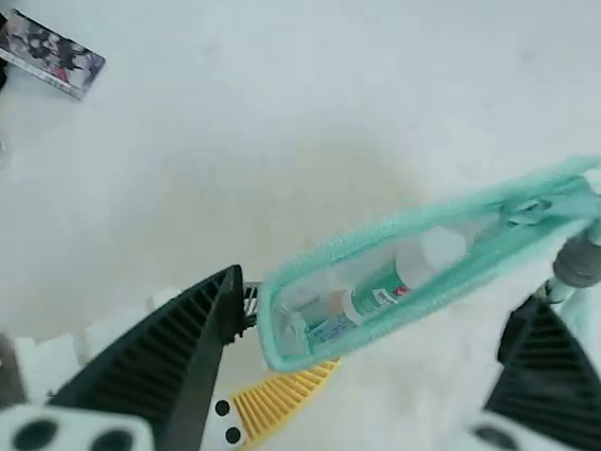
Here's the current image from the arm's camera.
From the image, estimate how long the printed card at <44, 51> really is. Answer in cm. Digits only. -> 9.9
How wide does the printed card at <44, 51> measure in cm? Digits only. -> 4.8
